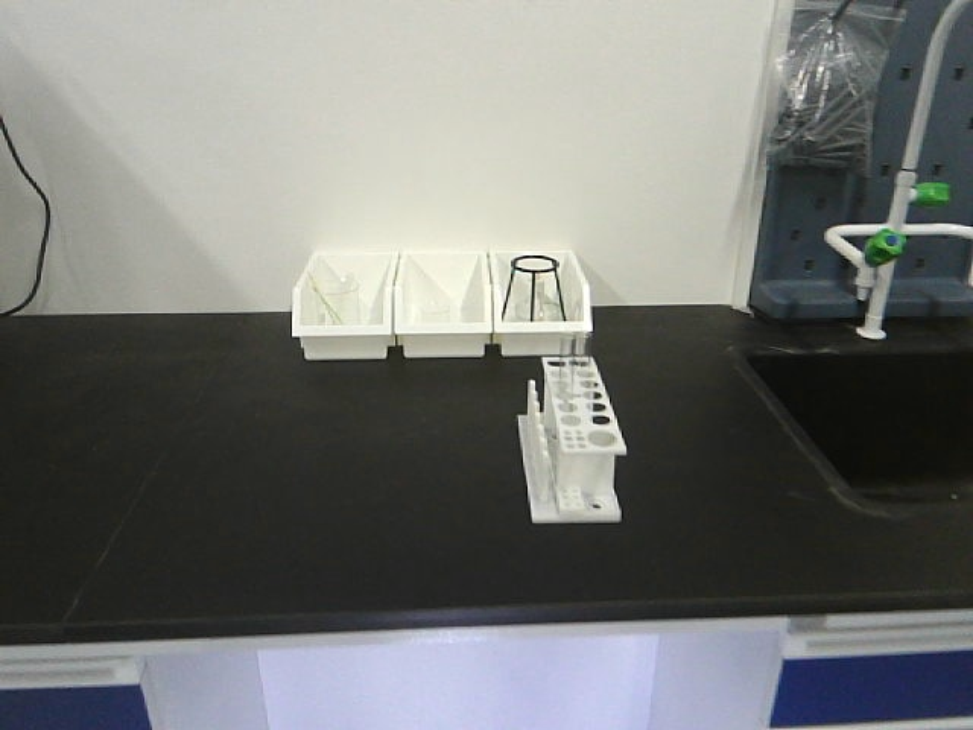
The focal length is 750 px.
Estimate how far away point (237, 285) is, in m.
1.351
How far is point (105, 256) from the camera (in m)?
1.332
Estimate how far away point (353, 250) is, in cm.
132.7
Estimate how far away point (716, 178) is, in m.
1.310
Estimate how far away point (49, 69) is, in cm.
118.8
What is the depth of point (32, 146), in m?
1.244
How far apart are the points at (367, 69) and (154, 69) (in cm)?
33.9
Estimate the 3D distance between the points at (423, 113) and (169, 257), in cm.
52.7
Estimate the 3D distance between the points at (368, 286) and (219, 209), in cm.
28.8
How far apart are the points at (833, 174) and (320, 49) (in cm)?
88.3
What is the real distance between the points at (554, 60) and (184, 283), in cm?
75.8
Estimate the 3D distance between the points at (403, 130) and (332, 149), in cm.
12.7
